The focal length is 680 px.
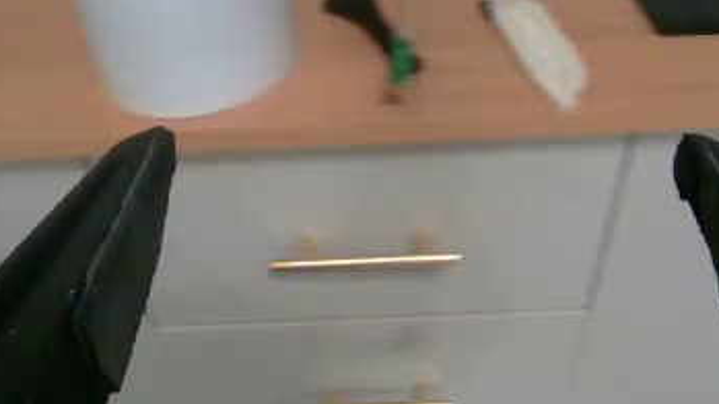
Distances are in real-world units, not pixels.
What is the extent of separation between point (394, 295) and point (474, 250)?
0.091 m

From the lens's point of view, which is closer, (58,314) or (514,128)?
(58,314)

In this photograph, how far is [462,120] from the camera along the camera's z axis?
0.441 m

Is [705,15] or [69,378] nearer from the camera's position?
[69,378]

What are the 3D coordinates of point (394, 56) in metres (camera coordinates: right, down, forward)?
(0.024, -0.100, 0.459)

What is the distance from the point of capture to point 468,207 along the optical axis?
1.662 ft

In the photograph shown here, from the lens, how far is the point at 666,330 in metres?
0.640

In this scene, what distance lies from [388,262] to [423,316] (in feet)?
0.323

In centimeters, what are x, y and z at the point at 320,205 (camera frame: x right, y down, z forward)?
(-2.8, 0.2, 50.6)

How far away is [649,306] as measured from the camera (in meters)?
0.604

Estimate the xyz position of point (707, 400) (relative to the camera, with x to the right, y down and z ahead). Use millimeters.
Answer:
(385, 219, 746)

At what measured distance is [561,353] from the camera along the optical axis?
0.666 metres

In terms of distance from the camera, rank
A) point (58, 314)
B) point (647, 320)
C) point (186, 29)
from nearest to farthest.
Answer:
1. point (58, 314)
2. point (186, 29)
3. point (647, 320)

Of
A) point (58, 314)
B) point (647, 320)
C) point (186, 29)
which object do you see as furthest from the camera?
point (647, 320)

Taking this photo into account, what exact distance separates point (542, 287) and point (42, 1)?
49.4cm

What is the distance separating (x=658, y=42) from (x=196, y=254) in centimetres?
39.2

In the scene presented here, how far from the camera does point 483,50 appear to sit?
488 millimetres

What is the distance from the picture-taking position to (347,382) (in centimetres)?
71.9

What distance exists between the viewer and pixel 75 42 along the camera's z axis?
1.751 ft

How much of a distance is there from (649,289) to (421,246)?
0.213 m

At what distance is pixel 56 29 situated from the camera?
0.548 m

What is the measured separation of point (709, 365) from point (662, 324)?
0.109m

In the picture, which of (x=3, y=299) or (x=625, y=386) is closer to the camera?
(x=3, y=299)
